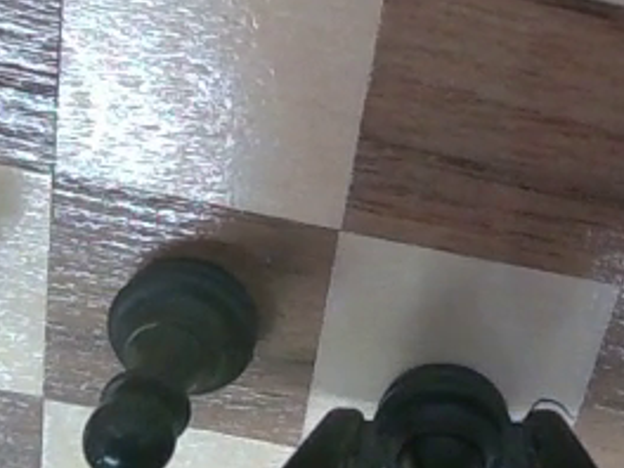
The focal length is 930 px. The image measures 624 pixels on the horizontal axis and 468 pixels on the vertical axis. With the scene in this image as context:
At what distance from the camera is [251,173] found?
0.10m

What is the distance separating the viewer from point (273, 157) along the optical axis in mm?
96

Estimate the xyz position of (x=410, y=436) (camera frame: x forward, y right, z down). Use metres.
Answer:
(0.100, 0.011, 0.021)

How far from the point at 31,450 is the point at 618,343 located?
7.1cm

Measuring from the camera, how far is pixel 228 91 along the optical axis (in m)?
0.09

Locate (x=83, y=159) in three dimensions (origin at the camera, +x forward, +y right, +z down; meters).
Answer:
(0.100, -0.023, -0.008)

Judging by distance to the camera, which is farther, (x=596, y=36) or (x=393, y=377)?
(x=393, y=377)

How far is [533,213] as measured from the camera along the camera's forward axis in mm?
94

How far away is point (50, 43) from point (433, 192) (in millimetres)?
41

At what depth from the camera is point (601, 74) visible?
0.09 m

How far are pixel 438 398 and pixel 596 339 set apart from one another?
0.02m

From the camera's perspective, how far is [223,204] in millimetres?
100

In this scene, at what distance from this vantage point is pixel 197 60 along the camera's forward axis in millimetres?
92

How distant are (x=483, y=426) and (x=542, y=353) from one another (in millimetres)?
10

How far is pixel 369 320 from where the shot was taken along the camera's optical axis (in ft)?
0.34

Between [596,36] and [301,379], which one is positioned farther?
[301,379]

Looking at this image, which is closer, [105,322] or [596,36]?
[596,36]

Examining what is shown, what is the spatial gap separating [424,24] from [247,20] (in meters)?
0.02

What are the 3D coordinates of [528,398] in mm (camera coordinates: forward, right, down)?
(106, 25, 19)

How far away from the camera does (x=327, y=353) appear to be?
107mm
